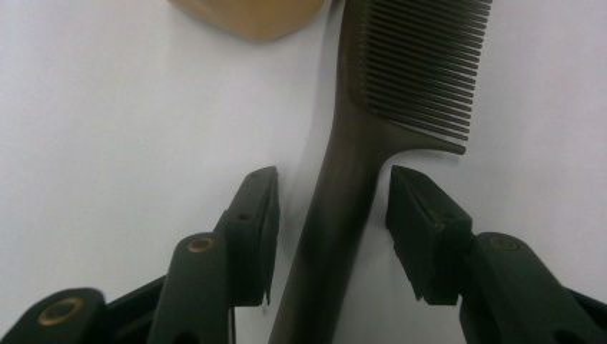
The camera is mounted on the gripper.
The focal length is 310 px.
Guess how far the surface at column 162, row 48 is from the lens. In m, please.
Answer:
0.121 metres
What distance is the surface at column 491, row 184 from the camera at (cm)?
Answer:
11.1 centimetres
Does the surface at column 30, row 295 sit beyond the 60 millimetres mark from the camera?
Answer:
yes
